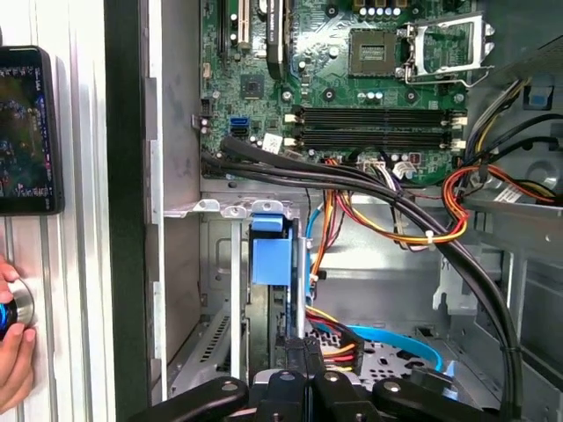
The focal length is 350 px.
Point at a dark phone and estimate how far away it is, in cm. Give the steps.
Pixel: (30, 153)
Edge pixels: (32, 46), (32, 214)
Size in the image = 214 - 46 = 168 px
Real size ≈ 16.9 cm
Distance from the camera = focal length × real size / size in the image = 350 × 16.9 / 168 = 35.2 cm
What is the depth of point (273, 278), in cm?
19.7
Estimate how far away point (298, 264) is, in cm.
20.7
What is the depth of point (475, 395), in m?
0.25
